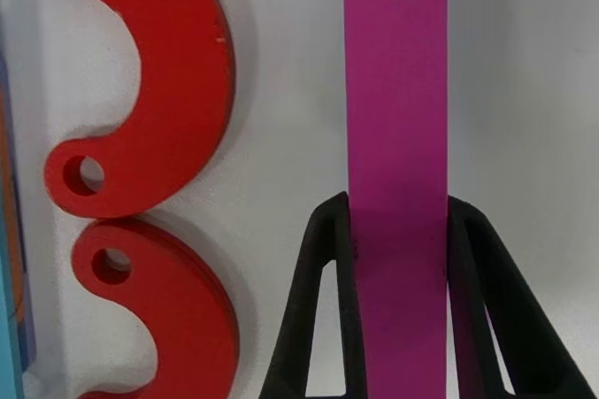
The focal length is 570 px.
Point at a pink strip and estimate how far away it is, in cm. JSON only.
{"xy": [395, 145], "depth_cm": 11.0}
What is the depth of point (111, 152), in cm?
13.3
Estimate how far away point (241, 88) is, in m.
0.137
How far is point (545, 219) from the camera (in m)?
0.147
